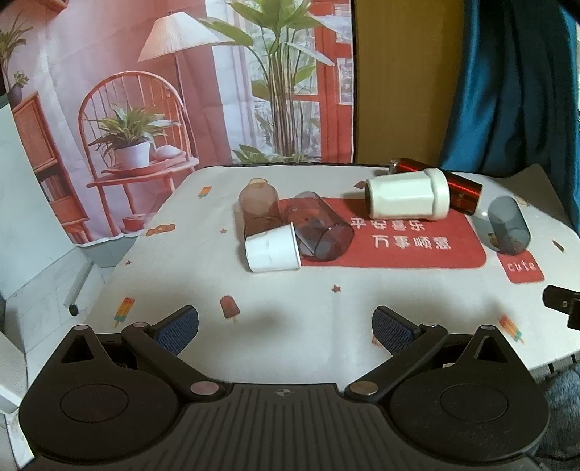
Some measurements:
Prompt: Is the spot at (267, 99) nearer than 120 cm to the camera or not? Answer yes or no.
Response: Yes.

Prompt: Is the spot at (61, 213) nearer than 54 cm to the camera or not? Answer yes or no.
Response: No.

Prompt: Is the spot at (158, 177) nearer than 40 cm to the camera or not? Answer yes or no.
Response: No.

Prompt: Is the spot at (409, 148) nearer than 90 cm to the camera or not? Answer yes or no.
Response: Yes.

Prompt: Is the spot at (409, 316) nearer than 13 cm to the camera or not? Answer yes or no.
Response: No.

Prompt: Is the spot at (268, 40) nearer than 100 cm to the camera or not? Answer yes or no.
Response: Yes.

